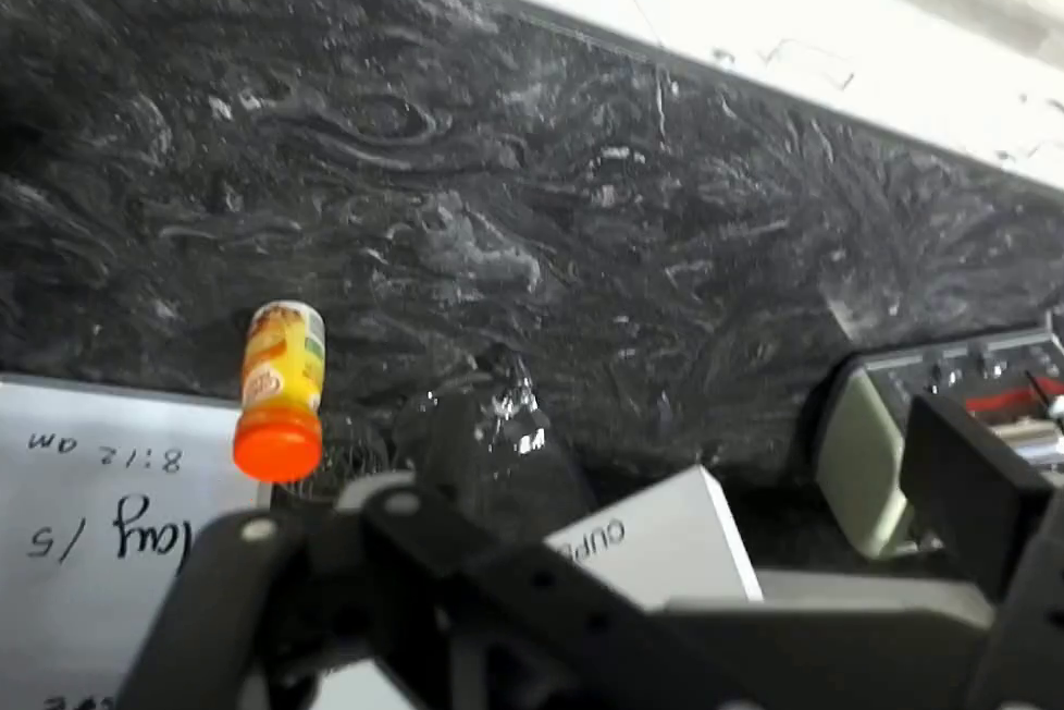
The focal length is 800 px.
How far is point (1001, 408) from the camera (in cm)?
95.5
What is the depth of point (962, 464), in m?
0.14
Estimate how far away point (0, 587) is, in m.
0.70
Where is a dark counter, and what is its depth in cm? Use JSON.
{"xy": [445, 236], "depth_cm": 75.0}
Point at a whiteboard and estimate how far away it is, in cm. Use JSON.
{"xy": [85, 539], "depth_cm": 74.6}
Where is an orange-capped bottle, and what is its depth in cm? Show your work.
Position in the image: (283, 388)
Endpoints: (276, 482), (282, 301)
Size in the image = sqrt((282 - 276)**2 + (482 - 301)**2) = 181 px
Actual size ~ 17.6 cm
Distance = focal length * actual size / size in the image = 800 * 17.6 / 181 = 77.8 cm
